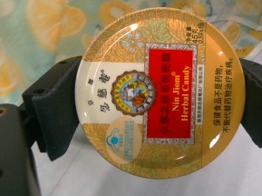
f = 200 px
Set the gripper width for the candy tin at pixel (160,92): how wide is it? 6 centimetres
